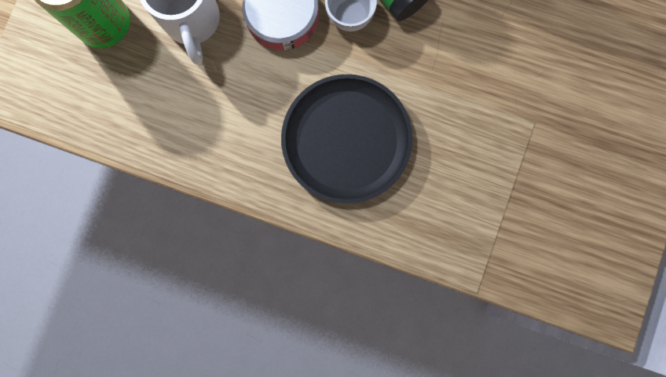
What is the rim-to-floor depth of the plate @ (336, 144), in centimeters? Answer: Approx. 1.2 cm.
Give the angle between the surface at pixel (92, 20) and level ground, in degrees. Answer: Approx. 90 deg.
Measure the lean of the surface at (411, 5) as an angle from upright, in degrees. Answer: Approx. 1 deg.
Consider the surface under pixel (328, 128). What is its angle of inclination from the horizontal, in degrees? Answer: Approx. 0 deg.
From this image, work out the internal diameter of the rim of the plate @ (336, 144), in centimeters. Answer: Approx. 13.7 cm.
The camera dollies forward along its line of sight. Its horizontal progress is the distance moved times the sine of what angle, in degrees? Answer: Approx. 7 deg.
